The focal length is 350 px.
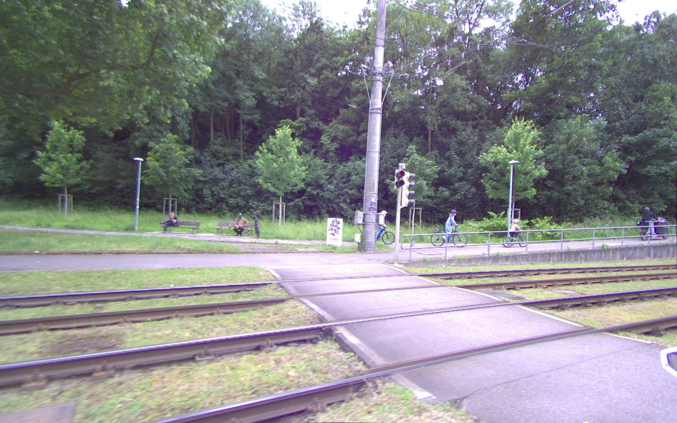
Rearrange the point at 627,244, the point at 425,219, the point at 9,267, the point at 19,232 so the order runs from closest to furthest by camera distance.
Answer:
the point at 9,267 → the point at 19,232 → the point at 627,244 → the point at 425,219

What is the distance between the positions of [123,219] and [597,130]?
33.8 m

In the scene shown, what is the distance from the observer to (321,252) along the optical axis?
40.5 ft

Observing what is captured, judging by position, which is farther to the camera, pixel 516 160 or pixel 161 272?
pixel 516 160

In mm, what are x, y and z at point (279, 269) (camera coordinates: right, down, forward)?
(-1515, 1292, 8461)

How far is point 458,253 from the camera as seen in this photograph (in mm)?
12764

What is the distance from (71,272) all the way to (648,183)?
118ft

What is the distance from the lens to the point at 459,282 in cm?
840

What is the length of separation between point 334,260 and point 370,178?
14.9ft

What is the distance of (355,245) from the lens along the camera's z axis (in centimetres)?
1431

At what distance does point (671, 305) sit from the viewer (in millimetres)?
7274

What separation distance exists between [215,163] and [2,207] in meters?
16.1

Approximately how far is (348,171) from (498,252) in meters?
19.0

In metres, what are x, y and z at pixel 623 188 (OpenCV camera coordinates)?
(21.07, -1.80, 25.87)

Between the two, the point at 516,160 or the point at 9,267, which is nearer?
the point at 9,267

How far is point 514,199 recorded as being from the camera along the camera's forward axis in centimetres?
2694

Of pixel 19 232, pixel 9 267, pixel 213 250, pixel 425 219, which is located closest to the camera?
pixel 9 267

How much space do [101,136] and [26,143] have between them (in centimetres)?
936

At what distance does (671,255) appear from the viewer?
17596mm

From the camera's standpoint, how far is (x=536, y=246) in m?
15.4

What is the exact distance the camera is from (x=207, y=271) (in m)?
8.14

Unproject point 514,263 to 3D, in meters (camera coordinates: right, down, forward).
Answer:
(6.47, 1.77, 12.97)

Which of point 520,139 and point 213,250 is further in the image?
point 520,139
